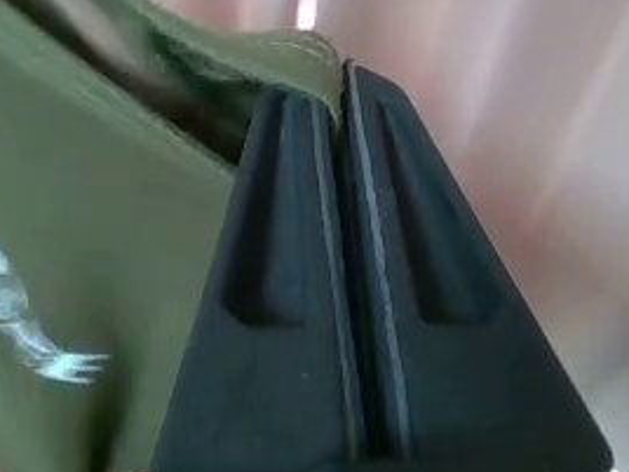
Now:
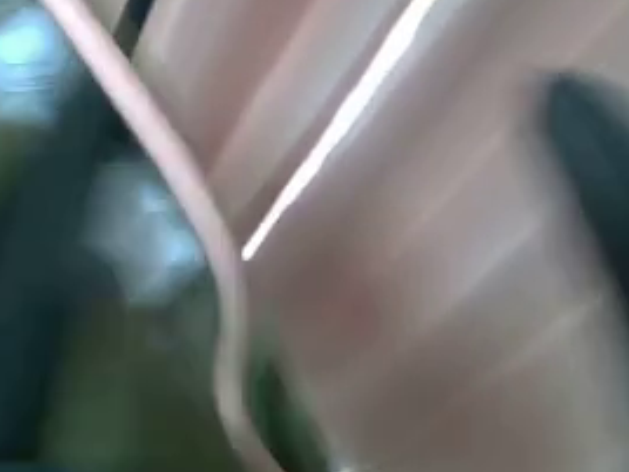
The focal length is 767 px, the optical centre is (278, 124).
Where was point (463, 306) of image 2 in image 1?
[478, 158]
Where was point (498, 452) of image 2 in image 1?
[567, 283]
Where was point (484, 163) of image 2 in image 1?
[436, 16]
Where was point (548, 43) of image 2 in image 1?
out of view
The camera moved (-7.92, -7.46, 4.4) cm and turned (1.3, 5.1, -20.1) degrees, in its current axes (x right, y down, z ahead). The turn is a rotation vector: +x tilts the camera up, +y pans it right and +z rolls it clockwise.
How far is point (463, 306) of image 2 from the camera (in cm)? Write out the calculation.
Same point in image 1: (478, 158)
Lens distortion: small
Without the rotation = (478, 158) rotated by (-1.3, -5.1, 20.1) degrees = (382, 228)
Shift in x = 382 - 463 = -81 px
Pixels from centre = 382 - 278 = 104 px
Depth = (focal length * move right - pixels from centre * move ahead) / shift = (767 * (-7.92) - 104 * 4.4) / (-81) = (-6074.64 - 457.6) / (-81) = -6532.24 / (-81) = 80.6 cm
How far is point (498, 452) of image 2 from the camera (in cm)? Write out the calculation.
Same point in image 1: (567, 283)
Lens distortion: small
Without the rotation = (567, 283) rotated by (-1.3, -5.1, 20.1) degrees = (421, 373)
Shift in y = 373 - 452 = -79 px
Pixels from centre = 373 - 124 = 249 px
Depth = (focal length * move down - pixels from centre * move ahead) / shift = (767 * (-7.46) - 249 * 4.4) / (-79) = (-5721.82 - 1095.6) / (-79) = -6817.42 / (-79) = 86.3 cm
